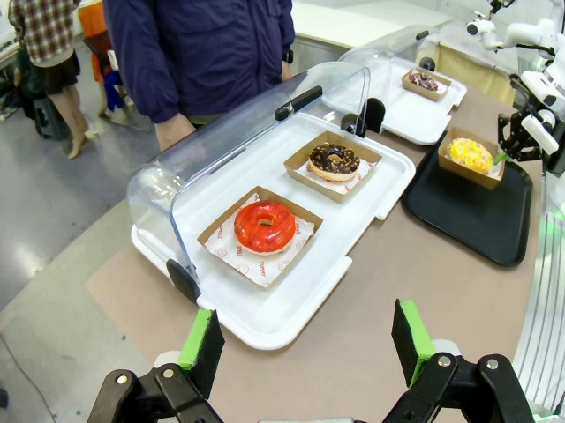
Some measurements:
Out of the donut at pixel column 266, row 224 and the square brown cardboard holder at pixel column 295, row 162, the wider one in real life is the square brown cardboard holder.
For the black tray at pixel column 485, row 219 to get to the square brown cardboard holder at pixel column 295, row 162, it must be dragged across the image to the left.
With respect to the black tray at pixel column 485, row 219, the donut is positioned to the left in the frame.
